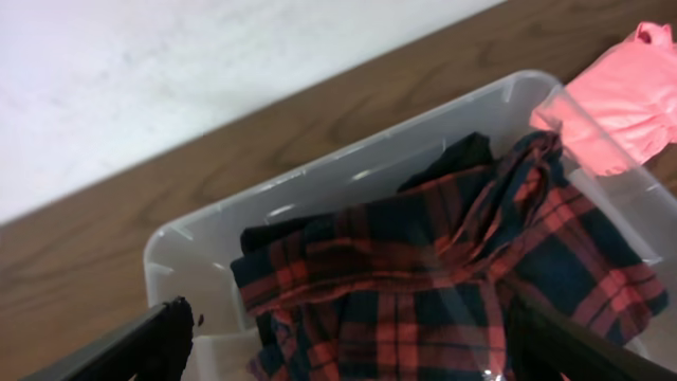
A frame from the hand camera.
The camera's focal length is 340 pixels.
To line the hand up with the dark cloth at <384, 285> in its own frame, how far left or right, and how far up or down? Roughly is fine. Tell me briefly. The gripper should go 0.03 m right and 0.10 m down.
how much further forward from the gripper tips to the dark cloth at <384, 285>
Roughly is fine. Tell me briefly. Approximately 0.13 m.
